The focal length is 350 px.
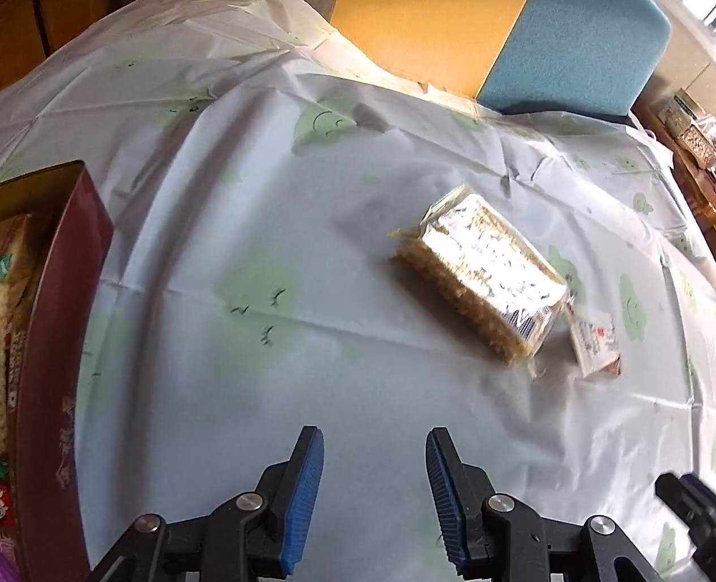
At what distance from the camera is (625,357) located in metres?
0.221

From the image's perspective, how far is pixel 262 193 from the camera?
19.6cm

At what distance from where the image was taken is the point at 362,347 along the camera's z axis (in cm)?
17.0

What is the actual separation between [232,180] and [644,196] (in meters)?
0.719

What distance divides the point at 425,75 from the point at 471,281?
72.0 cm

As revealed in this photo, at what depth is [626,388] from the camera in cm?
20.7

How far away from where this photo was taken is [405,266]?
0.654 feet

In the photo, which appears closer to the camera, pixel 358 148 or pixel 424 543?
pixel 424 543

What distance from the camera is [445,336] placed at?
185 millimetres

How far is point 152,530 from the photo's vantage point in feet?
0.182

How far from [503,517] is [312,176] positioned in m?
0.205

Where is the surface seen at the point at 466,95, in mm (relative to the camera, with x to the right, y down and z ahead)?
(247, -477, 706)

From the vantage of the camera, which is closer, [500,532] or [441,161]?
[500,532]

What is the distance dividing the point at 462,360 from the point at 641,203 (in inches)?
24.37

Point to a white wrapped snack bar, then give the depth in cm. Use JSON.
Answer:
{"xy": [596, 346], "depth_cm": 18.9}

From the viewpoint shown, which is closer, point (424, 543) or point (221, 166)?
point (424, 543)

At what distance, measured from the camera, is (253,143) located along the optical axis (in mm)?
203

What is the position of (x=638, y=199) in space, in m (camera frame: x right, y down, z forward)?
(0.539, -0.206, 0.498)
